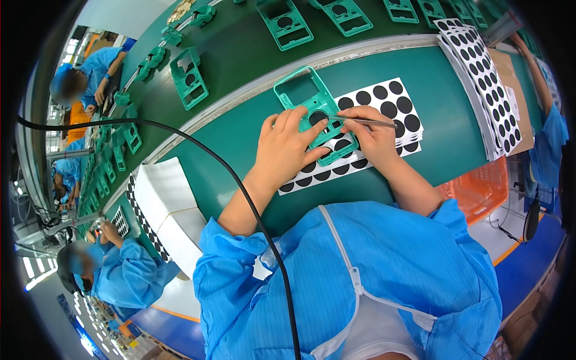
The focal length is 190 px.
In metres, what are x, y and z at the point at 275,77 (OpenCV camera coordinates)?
(-0.035, -0.231, 0.340)

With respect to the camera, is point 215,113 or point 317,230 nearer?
point 317,230

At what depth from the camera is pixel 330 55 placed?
1.002 ft

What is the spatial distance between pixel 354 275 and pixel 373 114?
207mm

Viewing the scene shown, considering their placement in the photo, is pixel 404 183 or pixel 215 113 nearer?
pixel 404 183

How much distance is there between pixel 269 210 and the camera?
15.24 inches

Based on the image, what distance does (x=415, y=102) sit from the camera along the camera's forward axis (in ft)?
0.896

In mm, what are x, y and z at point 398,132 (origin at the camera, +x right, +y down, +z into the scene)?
(198, -102, 293)

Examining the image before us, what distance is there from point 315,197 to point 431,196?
0.223 m

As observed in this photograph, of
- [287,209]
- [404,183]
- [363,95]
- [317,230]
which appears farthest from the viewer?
[287,209]

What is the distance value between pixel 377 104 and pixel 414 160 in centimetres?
12.8

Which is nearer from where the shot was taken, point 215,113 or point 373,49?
point 373,49

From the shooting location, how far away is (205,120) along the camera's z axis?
15.64 inches

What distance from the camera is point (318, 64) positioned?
315 millimetres

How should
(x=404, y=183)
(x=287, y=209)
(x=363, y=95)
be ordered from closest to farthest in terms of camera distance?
(x=404, y=183) < (x=363, y=95) < (x=287, y=209)

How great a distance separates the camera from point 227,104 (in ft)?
1.240

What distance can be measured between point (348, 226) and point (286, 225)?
186mm

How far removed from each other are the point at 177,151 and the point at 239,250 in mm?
342

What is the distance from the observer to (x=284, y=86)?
0.334 m

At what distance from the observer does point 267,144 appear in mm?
287

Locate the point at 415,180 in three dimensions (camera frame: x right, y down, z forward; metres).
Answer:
(0.205, -0.011, 0.258)

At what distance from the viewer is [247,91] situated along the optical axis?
1.177 feet

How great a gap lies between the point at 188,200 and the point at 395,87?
1.722ft
